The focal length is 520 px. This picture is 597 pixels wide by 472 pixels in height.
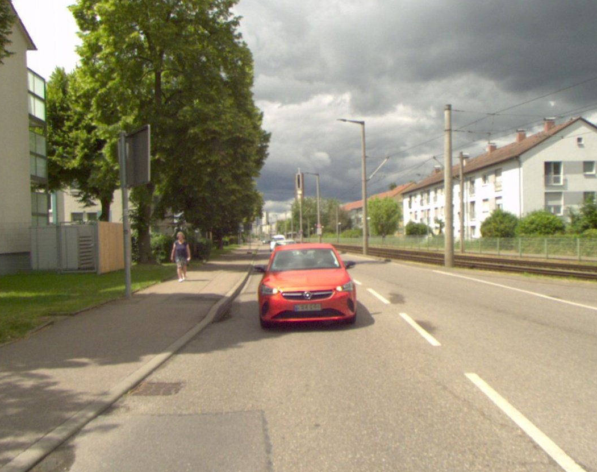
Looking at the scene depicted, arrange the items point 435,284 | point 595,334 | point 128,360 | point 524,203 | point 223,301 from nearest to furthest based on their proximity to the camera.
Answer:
point 128,360 → point 595,334 → point 223,301 → point 435,284 → point 524,203

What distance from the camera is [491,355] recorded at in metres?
7.01

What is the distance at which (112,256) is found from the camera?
783 inches

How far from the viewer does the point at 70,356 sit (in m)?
7.36

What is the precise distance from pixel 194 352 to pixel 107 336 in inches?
70.6

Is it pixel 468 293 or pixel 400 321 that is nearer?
pixel 400 321

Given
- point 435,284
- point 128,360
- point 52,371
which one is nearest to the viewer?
point 52,371

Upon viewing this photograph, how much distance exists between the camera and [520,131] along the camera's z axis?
185 feet

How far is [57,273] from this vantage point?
18423 mm

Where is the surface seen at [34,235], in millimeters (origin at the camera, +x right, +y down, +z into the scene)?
(-9780, 0, 19378)

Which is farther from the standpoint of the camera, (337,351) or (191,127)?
(191,127)

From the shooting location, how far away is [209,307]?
38.9ft

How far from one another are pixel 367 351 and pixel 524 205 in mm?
43273

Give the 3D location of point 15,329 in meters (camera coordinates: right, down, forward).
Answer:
(-4.62, 1.54, 8.53)

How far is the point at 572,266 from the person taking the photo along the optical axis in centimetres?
2314

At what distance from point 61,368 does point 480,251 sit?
106 feet

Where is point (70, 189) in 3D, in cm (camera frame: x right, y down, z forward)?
(-1863, -381, 4286)

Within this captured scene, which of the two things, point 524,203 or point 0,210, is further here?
point 524,203

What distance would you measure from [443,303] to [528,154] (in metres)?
39.0

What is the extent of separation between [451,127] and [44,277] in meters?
16.5

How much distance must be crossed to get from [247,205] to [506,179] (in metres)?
25.1

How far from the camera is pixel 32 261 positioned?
1935cm

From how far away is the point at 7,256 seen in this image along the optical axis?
763 inches
